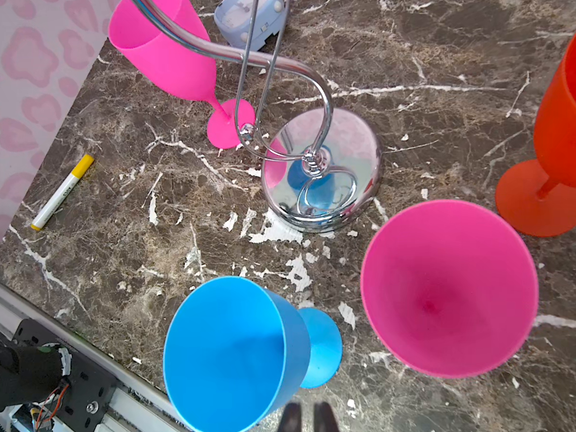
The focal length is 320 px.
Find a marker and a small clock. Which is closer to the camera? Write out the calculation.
Marker: at (85, 161), depth ≈ 51.4 cm
Small clock: at (232, 12), depth ≈ 46.6 cm
Depths: 46.6 < 51.4
Closer to the camera: small clock
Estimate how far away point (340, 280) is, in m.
0.348
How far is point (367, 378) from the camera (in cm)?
31.4
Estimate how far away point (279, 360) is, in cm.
28.1
